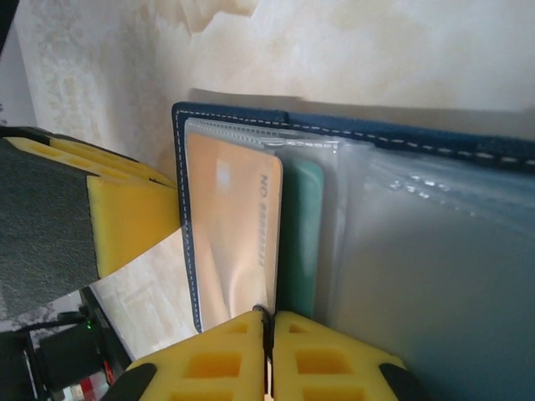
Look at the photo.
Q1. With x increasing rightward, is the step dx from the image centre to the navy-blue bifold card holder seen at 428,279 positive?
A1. yes

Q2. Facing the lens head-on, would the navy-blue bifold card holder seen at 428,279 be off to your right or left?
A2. left

